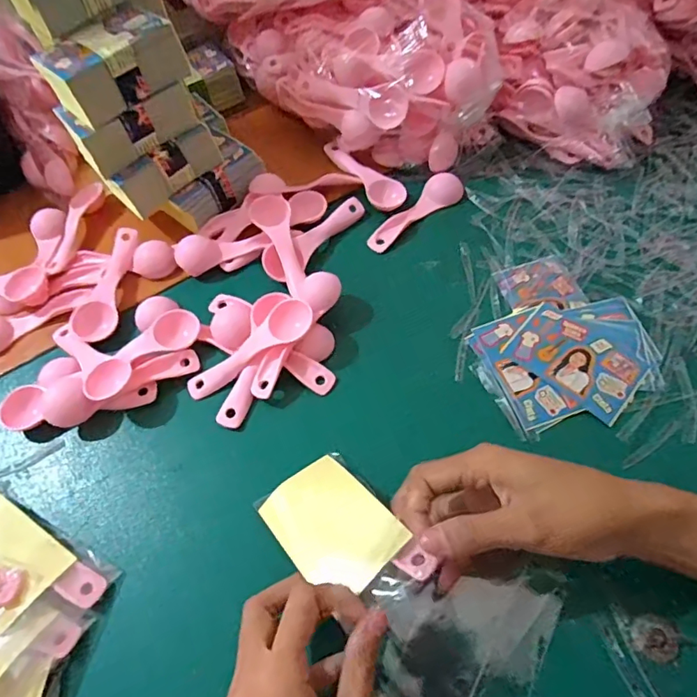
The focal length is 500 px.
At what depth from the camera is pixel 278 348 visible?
37.9 centimetres

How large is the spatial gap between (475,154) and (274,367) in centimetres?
28.9

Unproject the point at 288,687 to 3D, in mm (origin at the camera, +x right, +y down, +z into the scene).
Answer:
(-27, 149, 221)

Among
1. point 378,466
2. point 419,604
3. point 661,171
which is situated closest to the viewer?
point 419,604

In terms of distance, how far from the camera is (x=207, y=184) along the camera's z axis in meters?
0.455

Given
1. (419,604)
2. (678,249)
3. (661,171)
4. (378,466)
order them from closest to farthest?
(419,604) < (378,466) < (678,249) < (661,171)

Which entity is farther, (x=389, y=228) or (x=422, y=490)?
(x=389, y=228)

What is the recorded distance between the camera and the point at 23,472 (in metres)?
0.366

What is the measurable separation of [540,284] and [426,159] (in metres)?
0.167

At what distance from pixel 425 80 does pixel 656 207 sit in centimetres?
23.8

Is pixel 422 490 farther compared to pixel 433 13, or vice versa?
pixel 433 13

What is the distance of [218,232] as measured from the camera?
45.7cm

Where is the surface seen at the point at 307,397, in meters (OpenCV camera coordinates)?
(-0.031, 0.037, 0.383)

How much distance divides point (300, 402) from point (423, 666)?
18.7 cm

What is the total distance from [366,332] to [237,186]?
0.194m

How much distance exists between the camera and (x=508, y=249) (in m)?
0.444

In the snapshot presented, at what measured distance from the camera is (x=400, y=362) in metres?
0.397

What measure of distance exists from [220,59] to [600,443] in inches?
20.88

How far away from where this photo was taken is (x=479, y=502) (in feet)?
0.993

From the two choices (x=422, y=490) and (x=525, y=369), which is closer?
(x=422, y=490)

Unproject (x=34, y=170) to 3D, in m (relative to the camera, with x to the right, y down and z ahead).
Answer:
(-0.305, -0.174, 0.488)

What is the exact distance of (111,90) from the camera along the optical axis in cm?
37.0

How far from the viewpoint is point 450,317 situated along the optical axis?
410 mm
